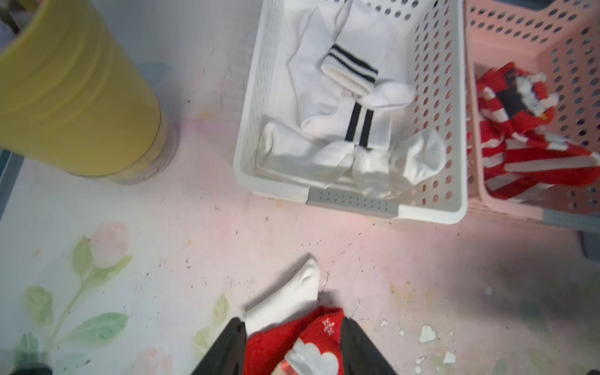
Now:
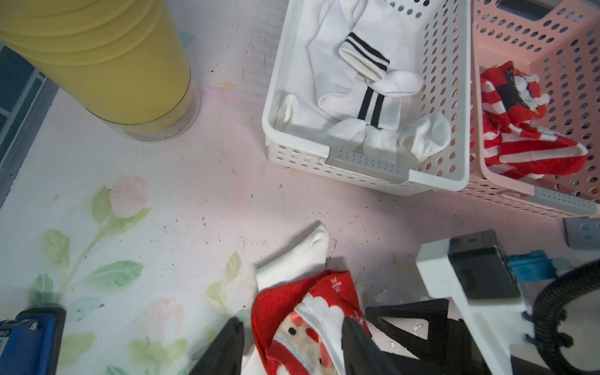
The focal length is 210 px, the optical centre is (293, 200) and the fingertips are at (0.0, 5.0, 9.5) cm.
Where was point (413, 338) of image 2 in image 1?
out of view
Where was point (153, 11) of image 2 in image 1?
[102, 63]
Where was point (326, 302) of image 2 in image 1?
[317, 349]
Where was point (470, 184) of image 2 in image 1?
[470, 208]
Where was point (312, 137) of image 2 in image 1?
[295, 167]
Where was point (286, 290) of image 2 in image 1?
[276, 333]
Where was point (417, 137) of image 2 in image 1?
[408, 159]
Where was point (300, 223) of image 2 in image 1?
[289, 257]
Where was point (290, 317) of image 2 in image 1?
[281, 366]
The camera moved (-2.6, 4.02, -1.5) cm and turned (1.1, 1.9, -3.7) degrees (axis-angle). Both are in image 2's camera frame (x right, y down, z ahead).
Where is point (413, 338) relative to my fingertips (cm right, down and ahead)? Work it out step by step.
Same point in image 1: out of view, so can't triangulate
Depth ≈ 20.0 cm
Right of the camera ≈ 11.5 cm
Down from the camera ≈ 12.3 cm
From the fingertips = (right, down, depth) - fingertips = (11.5, 12.3, 20.0) - (0.0, 5.0, 9.5) = (11.5, 7.3, 10.5) cm
If I closed now, would that point be between the fingertips? no
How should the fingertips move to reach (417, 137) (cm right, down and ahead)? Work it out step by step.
Same point in image 1: (408, 159)
Lens distortion: small
Without the rotation = (408, 159) rotated by (-1.1, -1.9, 3.7) degrees = (401, 171)
Disparity in y = 171 - 137 = 34 px
Pixels from centre = 171 - 200 = -29 px
Depth = (focal length · move down - pixels from centre · move ahead) / disparity = (210 · 4.02 - (-29) · (-1.5)) / 34 = (844.2 - 43.5) / 34 = 800.7 / 34 = 23.6 cm
Right of the camera ≈ 14.0 cm
Down from the camera ≈ -6.6 cm
From the fingertips = (right, down, depth) - fingertips = (14.0, -6.6, 23.6) - (0.0, 5.0, 9.5) = (14.0, -11.6, 14.1) cm
If I closed now, would that point be between the fingertips? no
